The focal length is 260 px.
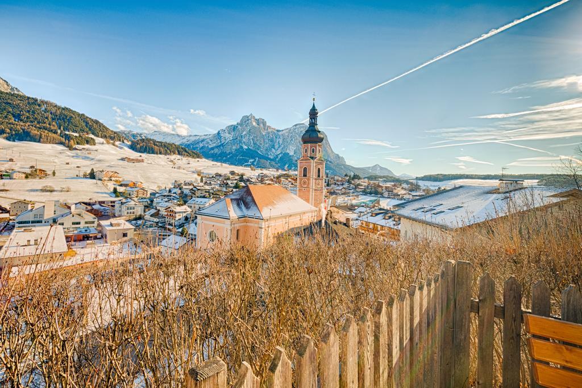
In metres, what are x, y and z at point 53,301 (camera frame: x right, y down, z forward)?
(-3.09, 1.40, 3.41)

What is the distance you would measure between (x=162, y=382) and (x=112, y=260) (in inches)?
152

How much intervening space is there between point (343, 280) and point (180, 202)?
92.4 feet

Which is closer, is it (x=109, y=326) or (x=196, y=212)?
(x=109, y=326)

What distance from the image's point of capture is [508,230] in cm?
658

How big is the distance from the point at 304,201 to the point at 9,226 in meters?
24.2

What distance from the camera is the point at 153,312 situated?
358 centimetres

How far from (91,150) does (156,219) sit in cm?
3052

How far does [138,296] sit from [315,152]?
31.3 metres

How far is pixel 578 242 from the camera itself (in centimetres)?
422

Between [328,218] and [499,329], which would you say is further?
[328,218]

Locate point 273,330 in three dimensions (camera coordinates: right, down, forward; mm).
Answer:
(-273, 2084, 3996)

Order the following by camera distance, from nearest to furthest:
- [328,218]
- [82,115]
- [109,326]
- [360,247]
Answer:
[109,326] < [360,247] < [328,218] < [82,115]

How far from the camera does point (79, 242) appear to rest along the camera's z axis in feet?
65.6

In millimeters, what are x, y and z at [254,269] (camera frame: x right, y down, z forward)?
(-872, 1805, 6234)

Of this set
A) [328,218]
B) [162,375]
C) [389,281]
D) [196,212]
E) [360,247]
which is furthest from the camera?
[328,218]

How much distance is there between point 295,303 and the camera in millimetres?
4547

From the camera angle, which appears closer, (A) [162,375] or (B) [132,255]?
(A) [162,375]

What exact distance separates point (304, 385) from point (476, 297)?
4898 millimetres

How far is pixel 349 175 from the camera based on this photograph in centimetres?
6981

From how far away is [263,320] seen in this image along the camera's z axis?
4.68 metres

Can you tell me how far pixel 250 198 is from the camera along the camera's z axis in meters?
23.7

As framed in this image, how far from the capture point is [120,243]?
658 cm
